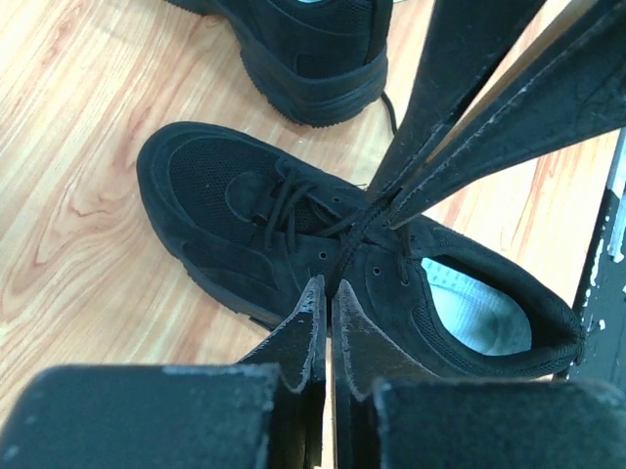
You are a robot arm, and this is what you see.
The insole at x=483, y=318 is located 16.0 cm from the end effector's fingertips.
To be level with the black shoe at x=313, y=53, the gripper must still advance 16.7 cm.
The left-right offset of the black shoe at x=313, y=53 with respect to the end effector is 1.2 cm to the left.
